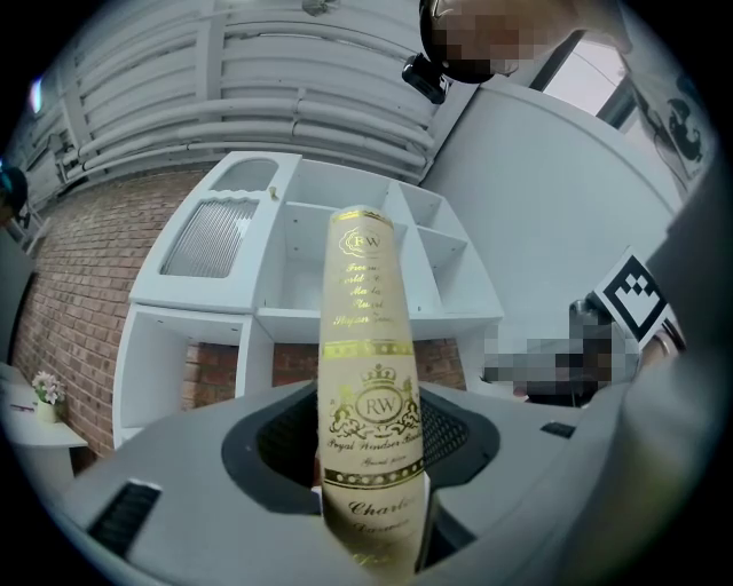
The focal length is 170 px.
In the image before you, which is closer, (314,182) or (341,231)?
(341,231)

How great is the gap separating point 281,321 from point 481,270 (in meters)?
0.656

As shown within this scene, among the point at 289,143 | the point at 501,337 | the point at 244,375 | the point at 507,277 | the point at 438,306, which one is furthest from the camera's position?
the point at 289,143

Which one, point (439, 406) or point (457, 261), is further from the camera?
point (457, 261)

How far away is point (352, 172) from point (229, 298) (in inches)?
25.66

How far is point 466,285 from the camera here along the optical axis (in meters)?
0.626

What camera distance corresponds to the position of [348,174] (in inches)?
24.69

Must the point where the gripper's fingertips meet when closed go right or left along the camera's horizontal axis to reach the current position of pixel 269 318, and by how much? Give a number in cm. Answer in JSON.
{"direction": "left", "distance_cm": 18.7}

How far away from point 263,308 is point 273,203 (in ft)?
0.921

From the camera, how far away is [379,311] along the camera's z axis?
85 millimetres

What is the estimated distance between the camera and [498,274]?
748 millimetres

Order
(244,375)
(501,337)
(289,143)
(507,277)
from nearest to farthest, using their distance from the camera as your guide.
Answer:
1. (244,375)
2. (501,337)
3. (507,277)
4. (289,143)

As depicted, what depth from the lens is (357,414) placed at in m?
0.065

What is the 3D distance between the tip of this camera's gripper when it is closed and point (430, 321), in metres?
0.316

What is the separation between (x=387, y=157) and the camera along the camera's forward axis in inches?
42.62

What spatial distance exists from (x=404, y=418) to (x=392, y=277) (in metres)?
0.073

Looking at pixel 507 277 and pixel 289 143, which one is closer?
pixel 507 277

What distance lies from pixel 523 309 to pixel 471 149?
1085 millimetres

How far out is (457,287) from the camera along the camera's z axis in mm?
667

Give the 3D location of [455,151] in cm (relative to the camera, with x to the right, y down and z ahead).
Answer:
(65.7, -107.2, 100.1)

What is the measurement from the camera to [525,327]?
1.973 ft

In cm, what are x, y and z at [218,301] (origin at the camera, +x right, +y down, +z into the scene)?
(-25.4, 1.4, 24.0)

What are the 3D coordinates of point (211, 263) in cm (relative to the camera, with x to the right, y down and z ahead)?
(-30.8, -5.9, 26.9)

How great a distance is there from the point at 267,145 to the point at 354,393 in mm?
1471

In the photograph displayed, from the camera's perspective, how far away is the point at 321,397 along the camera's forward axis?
74 millimetres

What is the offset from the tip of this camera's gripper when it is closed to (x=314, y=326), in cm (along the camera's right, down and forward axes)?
(-12.0, 1.6, 23.9)

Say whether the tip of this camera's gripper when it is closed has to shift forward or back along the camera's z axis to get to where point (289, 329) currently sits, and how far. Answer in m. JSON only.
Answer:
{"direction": "forward", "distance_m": 0.242}
